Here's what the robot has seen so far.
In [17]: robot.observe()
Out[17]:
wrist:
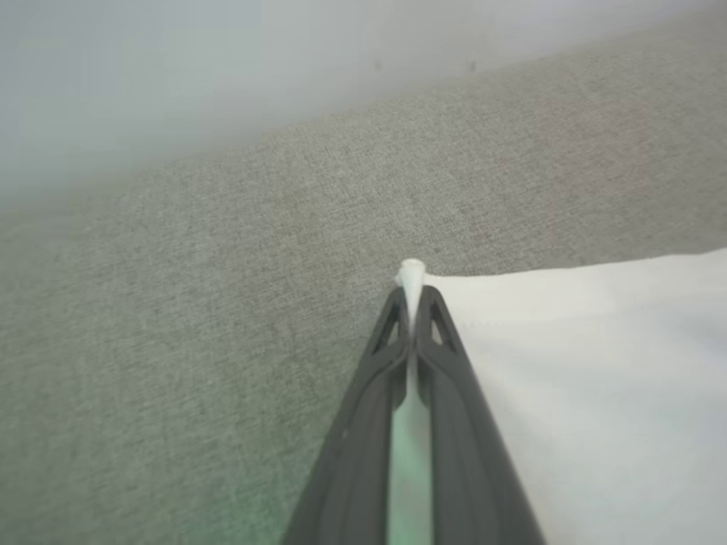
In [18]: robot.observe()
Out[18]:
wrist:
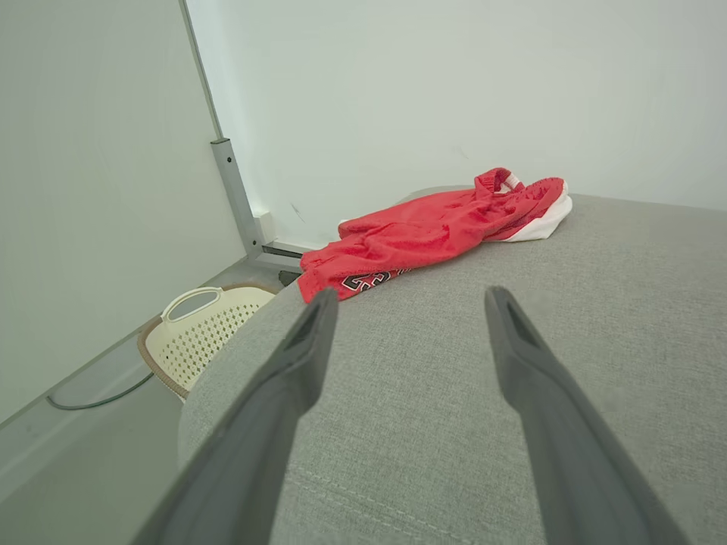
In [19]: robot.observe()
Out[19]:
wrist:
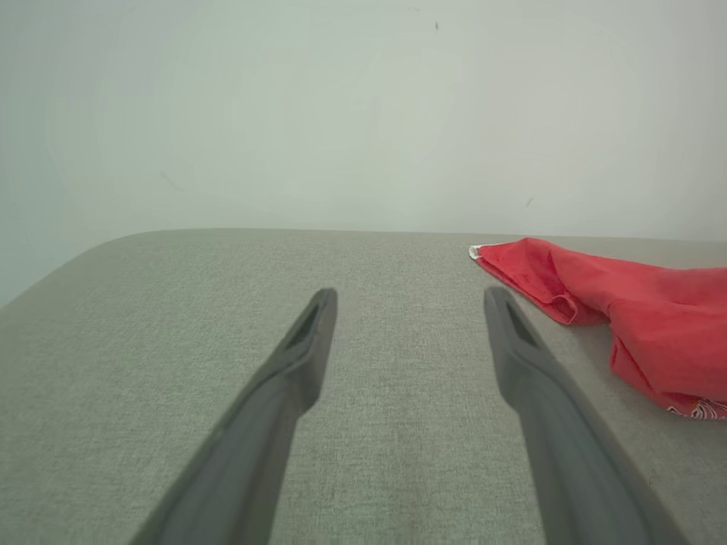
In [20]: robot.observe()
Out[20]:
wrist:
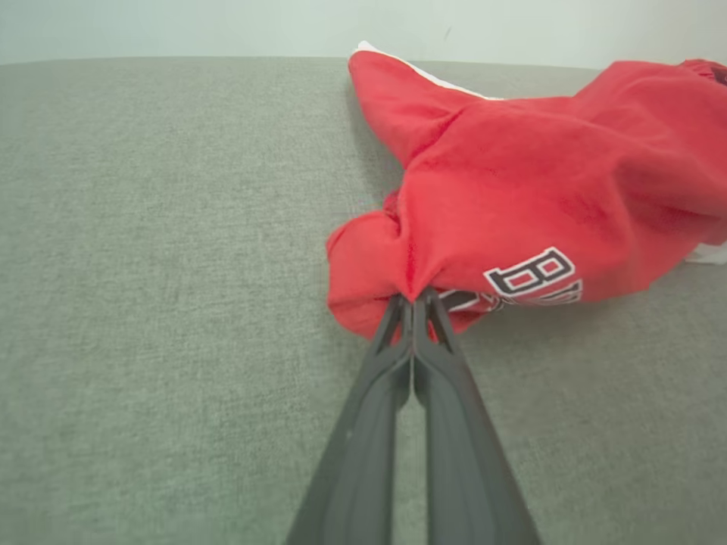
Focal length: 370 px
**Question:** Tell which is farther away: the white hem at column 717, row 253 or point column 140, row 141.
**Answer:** point column 140, row 141

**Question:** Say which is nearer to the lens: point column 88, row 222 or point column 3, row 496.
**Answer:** point column 3, row 496

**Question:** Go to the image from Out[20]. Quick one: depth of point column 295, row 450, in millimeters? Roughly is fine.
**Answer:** 129 mm

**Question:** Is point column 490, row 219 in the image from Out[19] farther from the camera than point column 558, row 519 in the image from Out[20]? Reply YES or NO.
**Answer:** YES

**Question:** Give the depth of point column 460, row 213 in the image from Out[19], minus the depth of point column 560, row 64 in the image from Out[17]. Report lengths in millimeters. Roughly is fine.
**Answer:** 427 mm

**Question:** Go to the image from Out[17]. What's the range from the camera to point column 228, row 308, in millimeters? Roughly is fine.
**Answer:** 120 mm

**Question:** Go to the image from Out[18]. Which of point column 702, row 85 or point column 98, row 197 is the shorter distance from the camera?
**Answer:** point column 702, row 85

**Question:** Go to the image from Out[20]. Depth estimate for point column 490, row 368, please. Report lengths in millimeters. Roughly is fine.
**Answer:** 148 mm

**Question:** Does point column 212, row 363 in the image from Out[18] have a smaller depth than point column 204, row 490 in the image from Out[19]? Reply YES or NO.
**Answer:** NO

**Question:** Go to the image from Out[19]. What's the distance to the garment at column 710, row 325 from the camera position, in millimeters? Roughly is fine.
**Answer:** 185 mm

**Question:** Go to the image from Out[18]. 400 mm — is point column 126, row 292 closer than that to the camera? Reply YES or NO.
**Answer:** NO

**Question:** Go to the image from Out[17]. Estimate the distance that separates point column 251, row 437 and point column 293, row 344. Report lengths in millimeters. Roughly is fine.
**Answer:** 27 mm

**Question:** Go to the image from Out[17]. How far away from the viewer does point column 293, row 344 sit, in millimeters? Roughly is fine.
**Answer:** 111 mm

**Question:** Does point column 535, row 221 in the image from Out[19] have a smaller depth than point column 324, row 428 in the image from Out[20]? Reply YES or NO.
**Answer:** NO

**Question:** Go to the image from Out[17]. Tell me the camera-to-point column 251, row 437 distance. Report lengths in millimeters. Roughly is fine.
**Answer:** 98 mm

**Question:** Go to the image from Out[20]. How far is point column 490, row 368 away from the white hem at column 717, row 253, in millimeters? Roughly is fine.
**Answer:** 152 mm

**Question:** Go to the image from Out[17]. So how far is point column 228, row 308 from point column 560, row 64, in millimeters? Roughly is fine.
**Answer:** 213 mm

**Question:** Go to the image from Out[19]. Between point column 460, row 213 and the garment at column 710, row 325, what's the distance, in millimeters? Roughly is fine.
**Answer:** 459 mm

